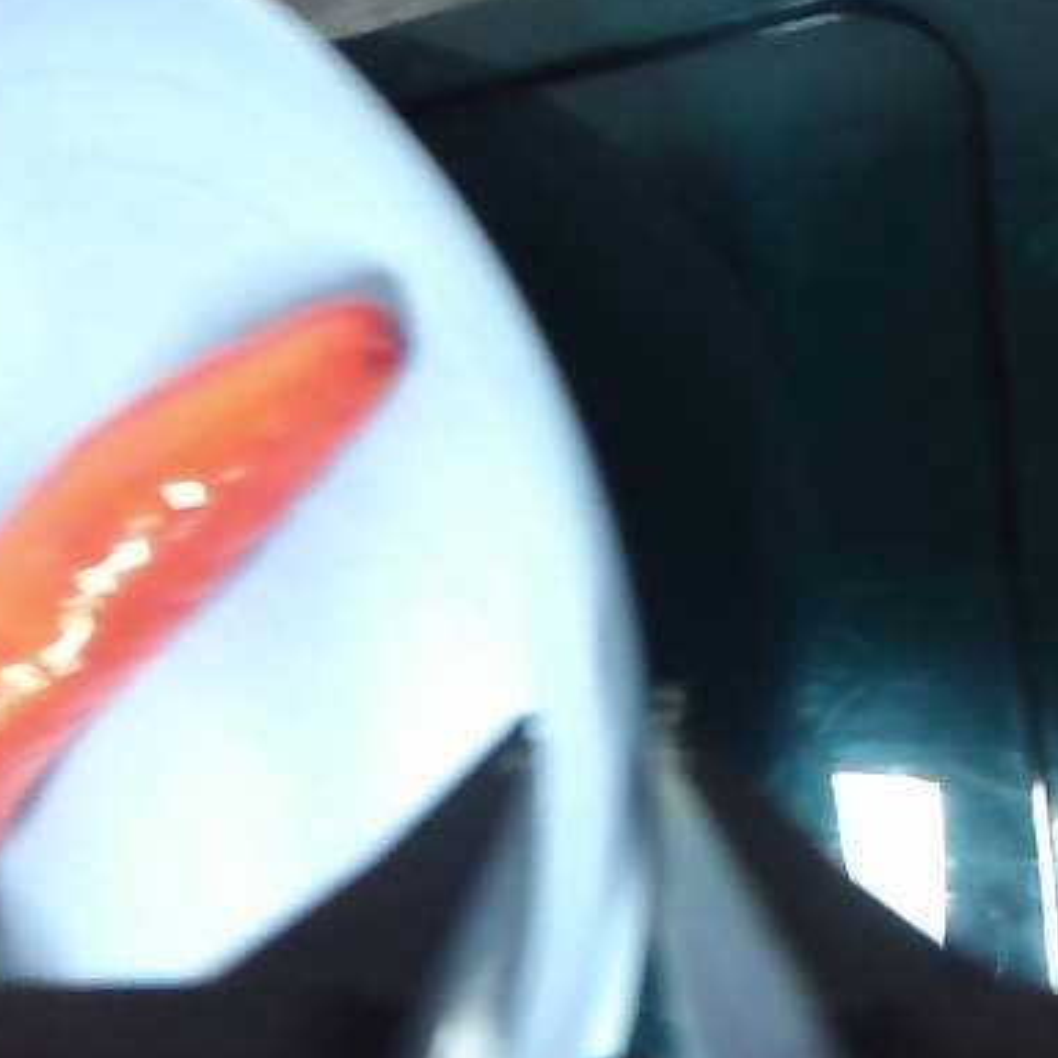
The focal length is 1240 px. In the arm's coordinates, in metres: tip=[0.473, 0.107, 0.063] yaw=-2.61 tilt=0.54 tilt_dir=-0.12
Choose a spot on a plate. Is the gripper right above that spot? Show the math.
Plate: pixel (28, 152)
Spot straight below the gripper: (644, 781)
Offset right in the image ≈ -0.108 m
Offset up in the image ≈ 0.077 m
Image right, in the arm's axes = (cos(yaw), sin(yaw)) = (cos(-2.61), sin(-2.61)) = (-0.862, -0.507)
Image up, in the arm's axes = (-sin(yaw), cos(yaw)) = (0.507, -0.862)
Move = offset right * image right + offset up * image up = -0.108 * (-0.862, -0.507) + 0.077 * (0.507, -0.862) = (0.132, -0.012) m
Goal = tip + move = (0.473, 0.107) + (0.132, -0.012) = (0.605, 0.095) m
Length of the move = sqrt(0.132^2 + (-0.012)^2) = 0.133 m
Lined up (within 0.02 m)? 0.133 >= 0.02, so no
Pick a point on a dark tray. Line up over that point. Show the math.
Dark tray: pixel (786, 172)
Spot straight below the gripper: (644, 781)
Offset right in the image ≈ 0.006 m
Offset up in the image ≈ 0.069 m
Image right, in the arm's axes = (cos(yaw), sin(yaw)) = (cos(-2.61), sin(-2.61)) = (-0.862, -0.507)
Image up, in the arm's axes = (-sin(yaw), cos(yaw)) = (0.507, -0.862)
Move = offset right * image right + offset up * image up = 0.006 * (-0.862, -0.507) + 0.069 * (0.507, -0.862) = (0.030, -0.063) m
Goal = tip + move = (0.473, 0.107) + (0.030, -0.063) = (0.503, 0.044) m
Length of the move = sqrt(0.030^2 + (-0.063)^2) = 0.070 m
Already lined up (within 0.02 m)? 0.070 >= 0.02, so no
